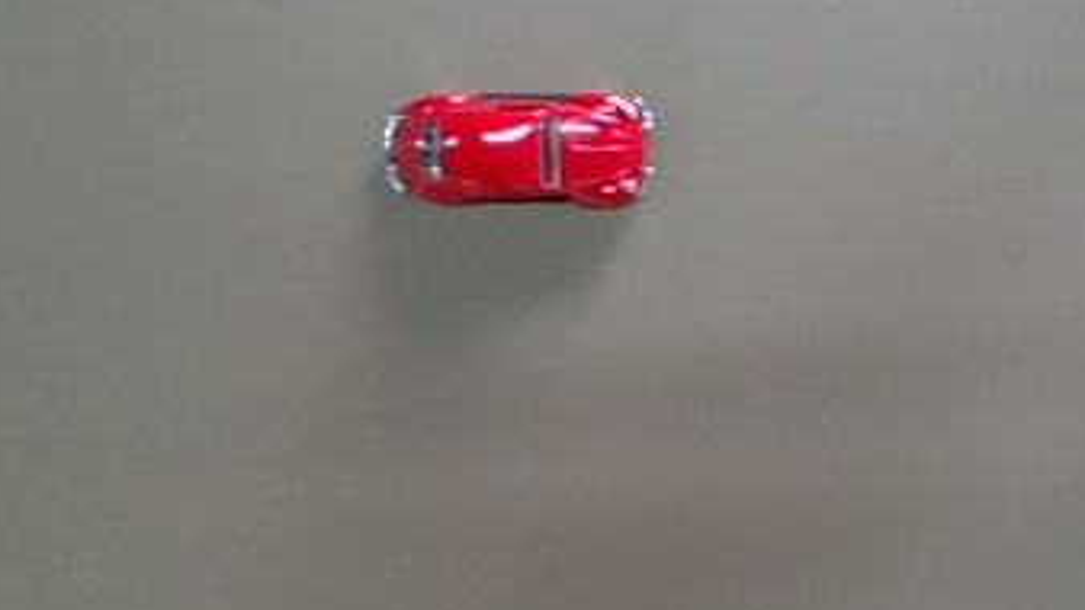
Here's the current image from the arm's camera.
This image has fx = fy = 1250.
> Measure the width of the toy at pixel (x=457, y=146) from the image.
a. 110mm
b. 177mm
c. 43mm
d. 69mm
c
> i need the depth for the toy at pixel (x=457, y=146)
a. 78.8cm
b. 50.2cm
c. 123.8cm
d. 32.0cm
b
